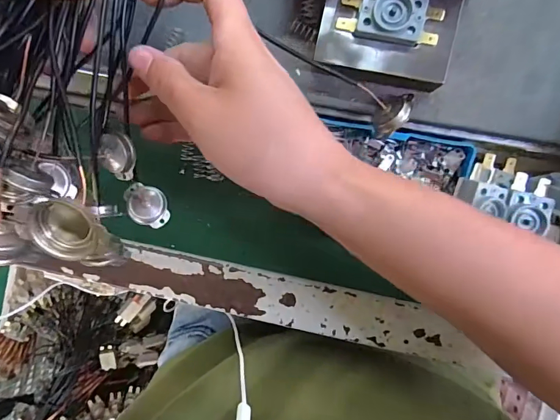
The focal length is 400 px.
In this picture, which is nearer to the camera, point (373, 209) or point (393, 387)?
point (373, 209)

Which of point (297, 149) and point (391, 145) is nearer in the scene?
point (297, 149)

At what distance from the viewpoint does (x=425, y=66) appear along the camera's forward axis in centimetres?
24.8

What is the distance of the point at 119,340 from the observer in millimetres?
786

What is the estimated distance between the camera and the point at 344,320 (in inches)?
12.66

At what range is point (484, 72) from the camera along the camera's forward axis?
0.269 m

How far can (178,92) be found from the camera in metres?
0.187

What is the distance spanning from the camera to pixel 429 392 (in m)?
0.343

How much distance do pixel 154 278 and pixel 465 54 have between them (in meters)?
0.280

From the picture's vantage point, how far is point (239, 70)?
18.1 centimetres

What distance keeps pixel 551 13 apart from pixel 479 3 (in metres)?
0.044

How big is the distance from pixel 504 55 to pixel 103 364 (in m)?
0.811

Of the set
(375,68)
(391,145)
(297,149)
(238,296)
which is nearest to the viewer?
(297,149)

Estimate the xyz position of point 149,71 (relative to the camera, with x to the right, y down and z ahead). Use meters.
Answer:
(-0.068, -0.072, 0.201)

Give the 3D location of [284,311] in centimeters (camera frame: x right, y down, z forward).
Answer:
(0.3, 7.9, 32.4)

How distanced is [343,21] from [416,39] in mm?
45

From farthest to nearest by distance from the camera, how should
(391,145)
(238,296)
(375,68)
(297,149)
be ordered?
(238,296) → (391,145) → (375,68) → (297,149)

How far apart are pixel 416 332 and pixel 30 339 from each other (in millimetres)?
749

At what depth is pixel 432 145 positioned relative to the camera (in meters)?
0.290

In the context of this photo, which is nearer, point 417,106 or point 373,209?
point 373,209

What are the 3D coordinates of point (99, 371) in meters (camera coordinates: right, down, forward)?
(-0.356, 0.317, 0.793)

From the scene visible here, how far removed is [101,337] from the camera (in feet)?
2.519

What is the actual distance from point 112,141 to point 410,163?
0.203 m
